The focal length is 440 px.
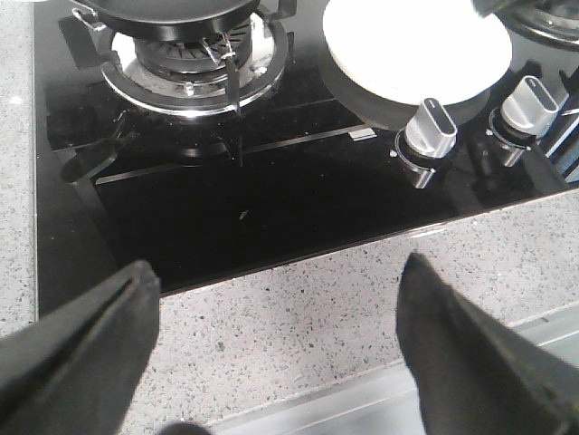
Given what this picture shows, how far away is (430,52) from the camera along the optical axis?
446 millimetres

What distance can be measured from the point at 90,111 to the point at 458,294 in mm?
372

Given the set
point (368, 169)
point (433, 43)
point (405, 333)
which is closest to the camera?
point (405, 333)

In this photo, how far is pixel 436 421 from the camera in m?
0.092

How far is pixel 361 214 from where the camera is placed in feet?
1.125

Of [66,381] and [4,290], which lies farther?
[4,290]

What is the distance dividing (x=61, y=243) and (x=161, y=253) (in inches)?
2.77

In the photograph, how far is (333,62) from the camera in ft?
1.436

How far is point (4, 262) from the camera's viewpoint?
309 mm

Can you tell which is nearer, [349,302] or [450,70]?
[349,302]

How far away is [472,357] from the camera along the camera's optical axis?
0.081 meters

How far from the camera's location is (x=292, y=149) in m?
0.375

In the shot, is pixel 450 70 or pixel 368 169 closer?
pixel 368 169

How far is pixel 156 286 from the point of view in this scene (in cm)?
10.5

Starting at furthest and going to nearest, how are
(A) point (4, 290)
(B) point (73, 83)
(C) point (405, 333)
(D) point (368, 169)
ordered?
(B) point (73, 83)
(D) point (368, 169)
(A) point (4, 290)
(C) point (405, 333)

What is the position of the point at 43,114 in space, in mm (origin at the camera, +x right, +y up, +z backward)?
(-210, 70, -381)

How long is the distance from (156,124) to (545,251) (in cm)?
32.6

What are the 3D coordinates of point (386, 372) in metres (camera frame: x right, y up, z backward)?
(0.061, -0.111, -0.282)

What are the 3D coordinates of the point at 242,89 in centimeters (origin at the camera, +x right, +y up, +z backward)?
(-4.3, 9.6, -39.5)

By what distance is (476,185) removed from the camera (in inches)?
14.31

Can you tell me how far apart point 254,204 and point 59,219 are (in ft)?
0.468

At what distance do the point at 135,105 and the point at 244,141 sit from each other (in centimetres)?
10.3

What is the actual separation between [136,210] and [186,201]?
0.123 ft
